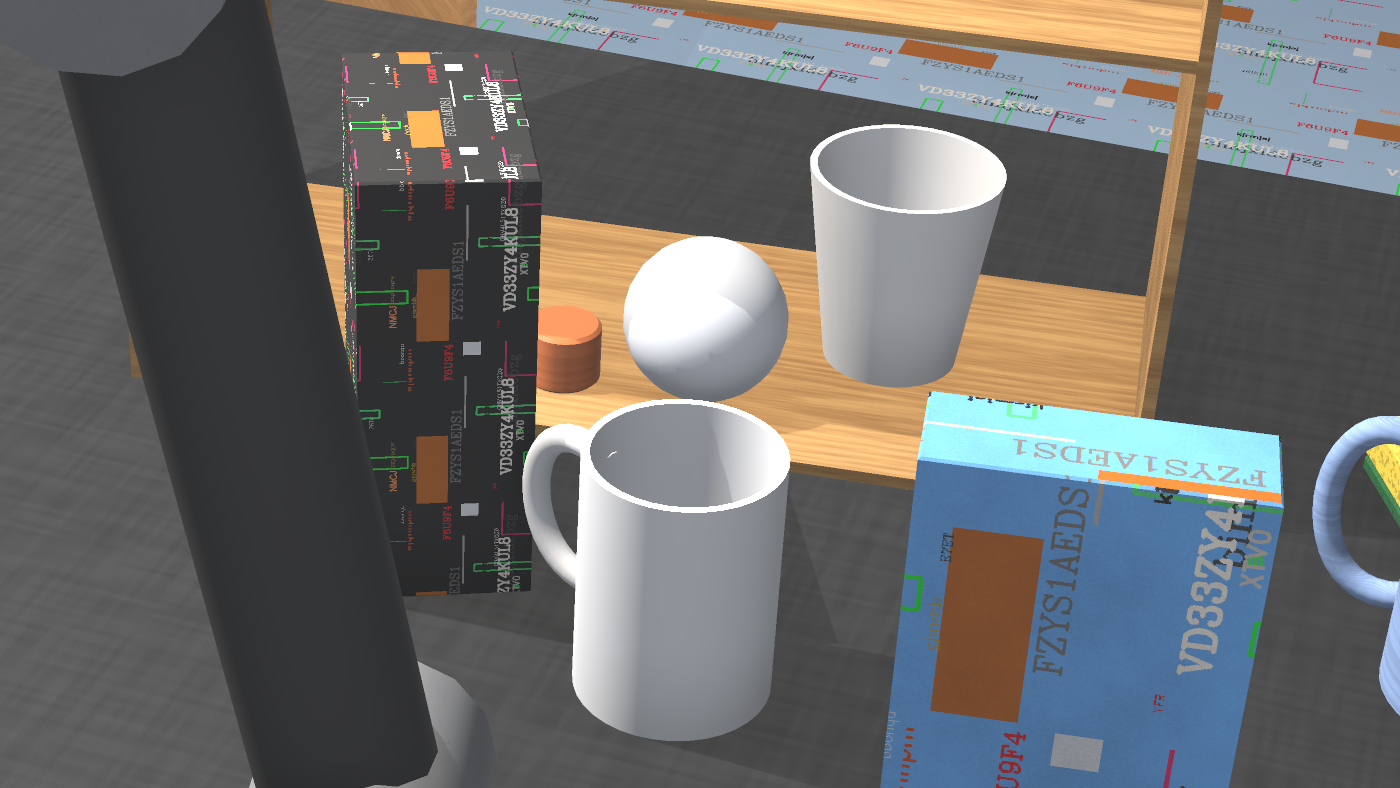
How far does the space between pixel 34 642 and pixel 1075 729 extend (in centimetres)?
37.9

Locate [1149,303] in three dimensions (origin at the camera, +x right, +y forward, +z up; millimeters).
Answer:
(187, 1154, 38)

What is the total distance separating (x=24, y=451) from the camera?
1.079 metres

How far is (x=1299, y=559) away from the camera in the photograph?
1063mm

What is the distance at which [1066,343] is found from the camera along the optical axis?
3.888 feet

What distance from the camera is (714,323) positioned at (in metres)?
1.085

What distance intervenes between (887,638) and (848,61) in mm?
2602

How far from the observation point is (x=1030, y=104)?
3472 mm

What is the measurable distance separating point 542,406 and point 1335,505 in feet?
1.047

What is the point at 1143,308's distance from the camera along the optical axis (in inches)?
47.83

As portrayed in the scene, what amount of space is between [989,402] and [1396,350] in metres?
0.457

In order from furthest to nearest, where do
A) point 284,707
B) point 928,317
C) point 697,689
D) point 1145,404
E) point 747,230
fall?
point 747,230 → point 928,317 → point 1145,404 → point 697,689 → point 284,707

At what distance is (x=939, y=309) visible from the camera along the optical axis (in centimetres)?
112.5

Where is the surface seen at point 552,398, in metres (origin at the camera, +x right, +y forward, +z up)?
(-0.060, 1.124, -0.002)

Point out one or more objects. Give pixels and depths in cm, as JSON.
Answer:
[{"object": "cylinder", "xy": [568, 349], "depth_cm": 111.5}, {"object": "mug", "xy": [669, 567], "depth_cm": 91.0}]

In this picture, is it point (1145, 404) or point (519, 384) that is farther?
point (1145, 404)

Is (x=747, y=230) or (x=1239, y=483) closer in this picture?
(x=1239, y=483)

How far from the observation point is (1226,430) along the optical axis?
799mm
